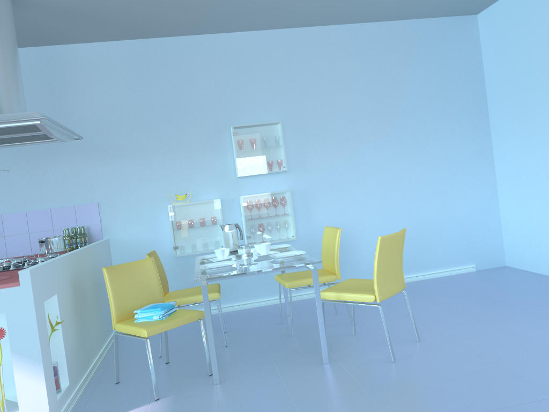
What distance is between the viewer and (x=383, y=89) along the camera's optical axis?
4.53m

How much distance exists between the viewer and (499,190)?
469cm

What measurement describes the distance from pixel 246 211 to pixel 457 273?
2175mm

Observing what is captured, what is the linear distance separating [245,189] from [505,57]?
266 cm

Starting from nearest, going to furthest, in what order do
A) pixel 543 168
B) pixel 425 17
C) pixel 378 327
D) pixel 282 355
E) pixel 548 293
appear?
1. pixel 282 355
2. pixel 378 327
3. pixel 548 293
4. pixel 543 168
5. pixel 425 17

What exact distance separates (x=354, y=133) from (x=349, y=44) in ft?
2.75

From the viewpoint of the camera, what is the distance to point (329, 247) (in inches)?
141

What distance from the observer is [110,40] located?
4118 mm

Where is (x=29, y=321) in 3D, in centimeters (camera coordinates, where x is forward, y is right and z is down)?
(220, -114, 53)

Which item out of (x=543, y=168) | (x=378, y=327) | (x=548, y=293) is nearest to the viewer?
(x=378, y=327)

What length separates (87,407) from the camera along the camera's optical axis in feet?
8.32

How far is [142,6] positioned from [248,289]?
98.4 inches

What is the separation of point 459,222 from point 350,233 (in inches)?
43.6

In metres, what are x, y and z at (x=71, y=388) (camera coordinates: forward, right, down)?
(2.59, -1.10, 0.99)

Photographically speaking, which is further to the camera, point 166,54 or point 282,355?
point 166,54

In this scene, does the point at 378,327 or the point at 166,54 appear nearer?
the point at 378,327

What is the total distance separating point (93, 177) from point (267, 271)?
2.14 m

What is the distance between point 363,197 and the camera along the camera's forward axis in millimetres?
4508

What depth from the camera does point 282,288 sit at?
439 centimetres

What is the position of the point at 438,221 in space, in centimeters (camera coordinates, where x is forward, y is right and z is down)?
(463, 160, 15)

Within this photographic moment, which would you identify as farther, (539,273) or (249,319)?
(539,273)

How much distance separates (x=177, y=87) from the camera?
4231mm

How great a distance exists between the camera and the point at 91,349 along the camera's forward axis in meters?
3.11
